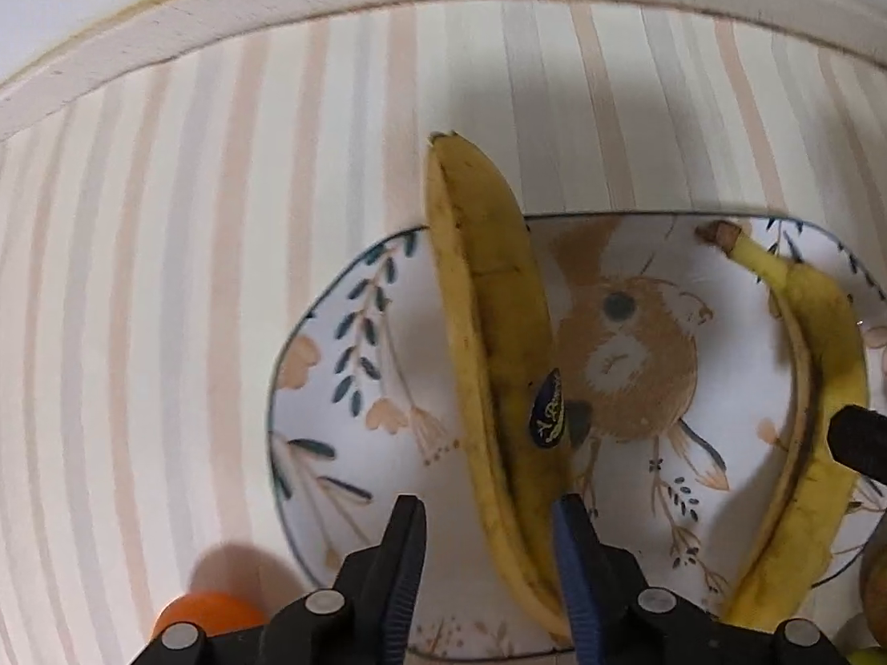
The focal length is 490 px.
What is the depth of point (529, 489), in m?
0.14
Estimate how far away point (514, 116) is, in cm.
19.5
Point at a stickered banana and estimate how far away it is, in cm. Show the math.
Location: (494, 349)
Opposite edges: (456, 396), (543, 382)
Apparent span = sqrt((543 - 456)^2 + (396 - 382)^2) = 88 px
Physical span: about 2.6 cm
Distance from the camera = focal length * physical span / apparent span = 490 * 2.6 / 88 = 14.5 cm
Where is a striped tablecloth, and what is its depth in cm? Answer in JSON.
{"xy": [122, 317], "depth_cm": 18.4}
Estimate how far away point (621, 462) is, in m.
0.18
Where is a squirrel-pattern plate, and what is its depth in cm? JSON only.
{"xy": [354, 413], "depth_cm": 17.4}
